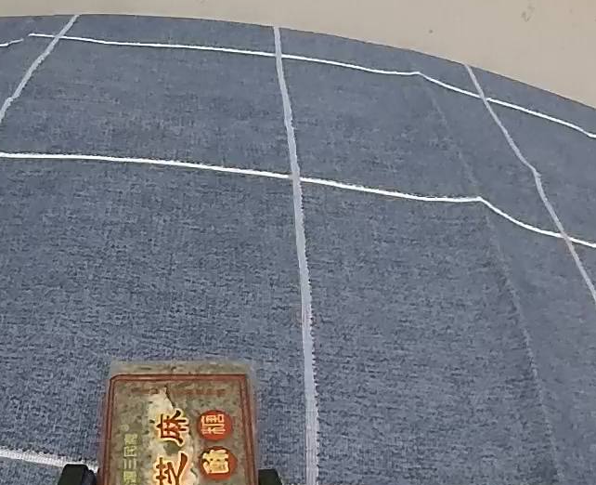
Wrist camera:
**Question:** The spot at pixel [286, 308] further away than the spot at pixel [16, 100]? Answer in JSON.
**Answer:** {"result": false}

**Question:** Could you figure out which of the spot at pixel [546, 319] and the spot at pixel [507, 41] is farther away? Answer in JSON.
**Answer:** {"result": "spot at pixel [507, 41]"}

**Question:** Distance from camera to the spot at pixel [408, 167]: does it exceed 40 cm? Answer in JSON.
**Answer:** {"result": false}

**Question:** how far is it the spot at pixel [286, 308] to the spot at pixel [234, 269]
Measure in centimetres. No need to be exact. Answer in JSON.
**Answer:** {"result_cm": 2}

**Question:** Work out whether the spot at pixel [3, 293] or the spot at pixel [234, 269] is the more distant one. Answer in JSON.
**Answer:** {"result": "spot at pixel [234, 269]"}

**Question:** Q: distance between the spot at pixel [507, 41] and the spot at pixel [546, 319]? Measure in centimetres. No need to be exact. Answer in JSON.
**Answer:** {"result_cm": 24}

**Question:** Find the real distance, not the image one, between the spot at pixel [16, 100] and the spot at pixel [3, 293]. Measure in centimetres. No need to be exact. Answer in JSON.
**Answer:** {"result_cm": 12}

